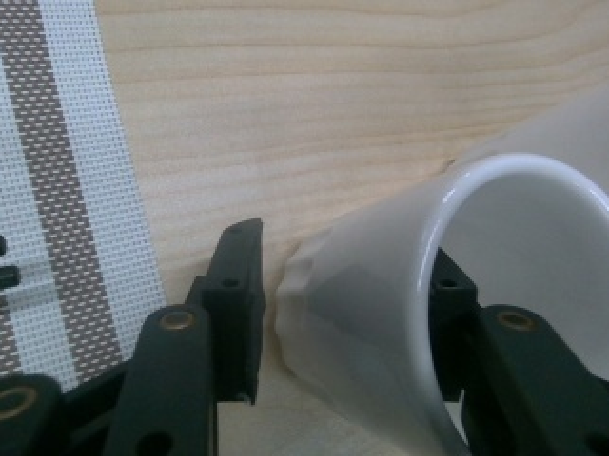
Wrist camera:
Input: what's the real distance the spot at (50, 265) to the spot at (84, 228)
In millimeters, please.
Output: 12 mm or so.
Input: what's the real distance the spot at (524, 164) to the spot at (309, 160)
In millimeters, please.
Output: 73 mm or so.
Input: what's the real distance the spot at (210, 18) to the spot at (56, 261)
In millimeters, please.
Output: 89 mm or so.
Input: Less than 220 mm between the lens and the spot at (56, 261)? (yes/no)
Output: yes
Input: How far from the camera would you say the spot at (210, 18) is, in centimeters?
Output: I'd estimate 13.2 cm.
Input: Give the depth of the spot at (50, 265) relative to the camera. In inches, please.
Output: Somewhere near 4.0 in.
